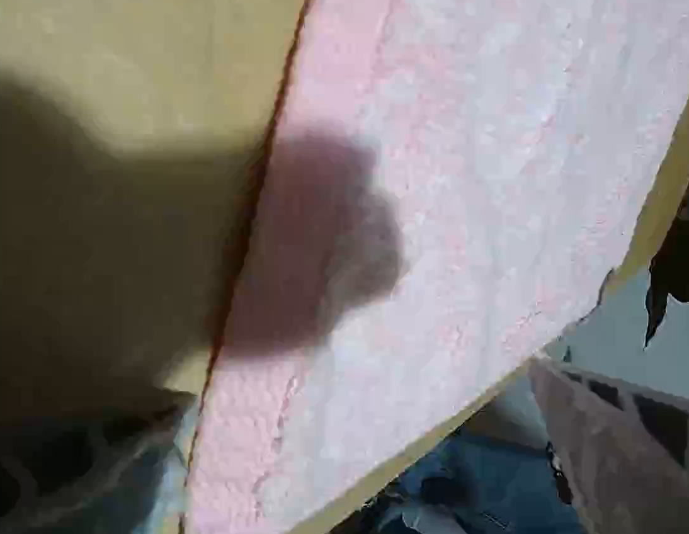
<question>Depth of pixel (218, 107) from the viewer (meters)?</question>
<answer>Pixel (218, 107) sits about 0.090 m away.</answer>
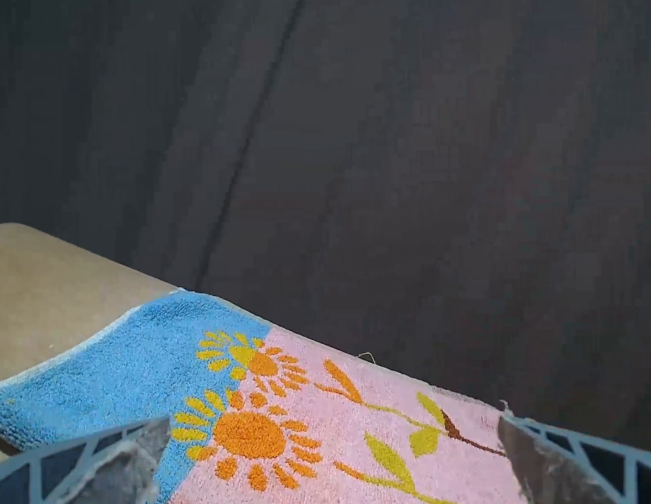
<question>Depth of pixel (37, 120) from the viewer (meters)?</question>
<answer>Pixel (37, 120) sits about 0.991 m away.</answer>
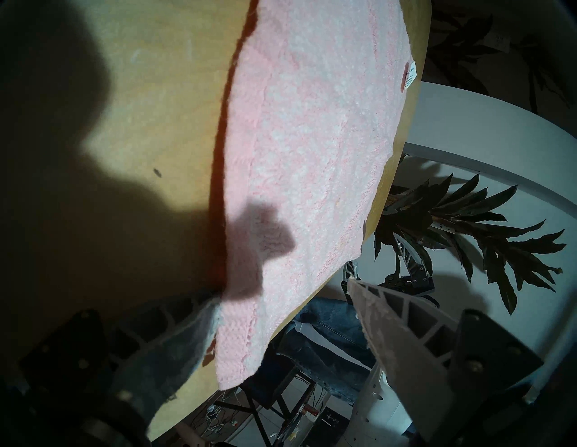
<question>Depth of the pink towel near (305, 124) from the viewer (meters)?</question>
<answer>The pink towel near (305, 124) sits about 0.117 m away.</answer>
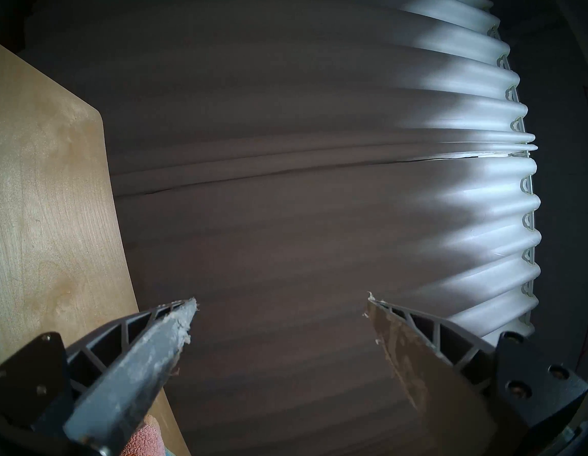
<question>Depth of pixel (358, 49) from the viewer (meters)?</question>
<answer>Pixel (358, 49) sits about 0.997 m away.</answer>
